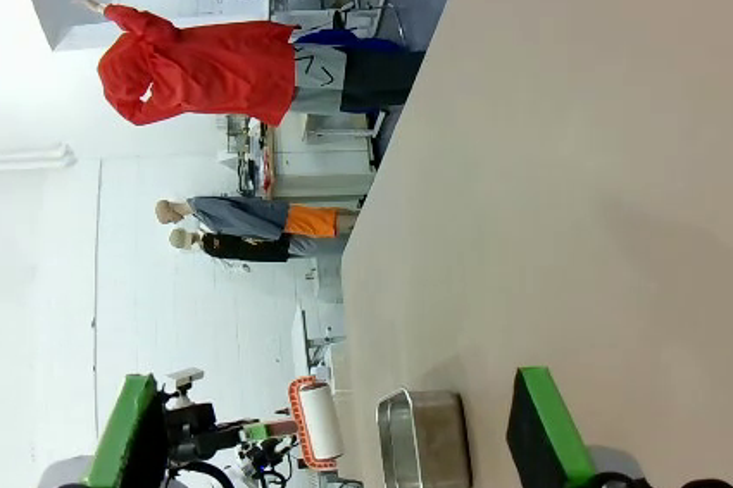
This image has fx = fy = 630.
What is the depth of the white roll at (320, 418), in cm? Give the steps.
Real span ≈ 10.6 cm
Edges: (312, 384), (330, 458)
Span in pixels = √((330 − 312)² + (458 − 384)²) = 76 px
Depth = focal length × real span / span in pixels = 630 × 10.6 / 76 = 87.9 cm
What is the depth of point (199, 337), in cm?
547.5
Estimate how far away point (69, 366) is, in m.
5.144
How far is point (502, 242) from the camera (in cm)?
51.2
